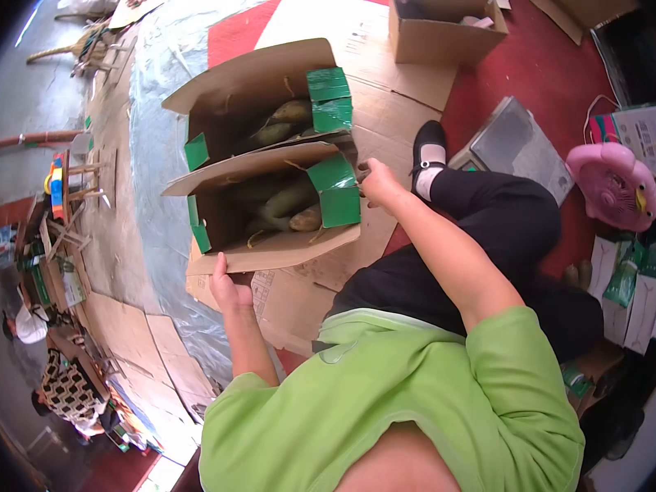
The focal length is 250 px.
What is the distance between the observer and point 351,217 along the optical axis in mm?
432

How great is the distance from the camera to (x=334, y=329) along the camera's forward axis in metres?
0.400

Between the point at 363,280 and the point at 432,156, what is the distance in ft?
1.273

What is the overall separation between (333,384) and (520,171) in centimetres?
64.9

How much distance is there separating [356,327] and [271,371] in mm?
172

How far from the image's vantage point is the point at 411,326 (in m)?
0.323

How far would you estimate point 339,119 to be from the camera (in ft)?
1.308

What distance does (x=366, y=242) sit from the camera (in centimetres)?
71.4

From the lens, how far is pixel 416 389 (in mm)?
200

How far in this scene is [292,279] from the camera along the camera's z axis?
782mm

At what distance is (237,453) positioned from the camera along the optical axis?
149 millimetres

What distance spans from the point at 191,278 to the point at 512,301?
0.997 m

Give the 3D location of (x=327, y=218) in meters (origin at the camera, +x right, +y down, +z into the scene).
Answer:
(-0.001, -0.047, 0.422)

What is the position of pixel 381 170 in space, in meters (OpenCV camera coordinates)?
(0.084, -0.121, 0.382)

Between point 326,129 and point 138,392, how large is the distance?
2397 mm

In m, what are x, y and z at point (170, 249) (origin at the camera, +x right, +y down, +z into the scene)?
(-0.625, 0.013, 0.855)

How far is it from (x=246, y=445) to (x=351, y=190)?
0.391m

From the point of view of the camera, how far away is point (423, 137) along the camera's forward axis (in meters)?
0.599
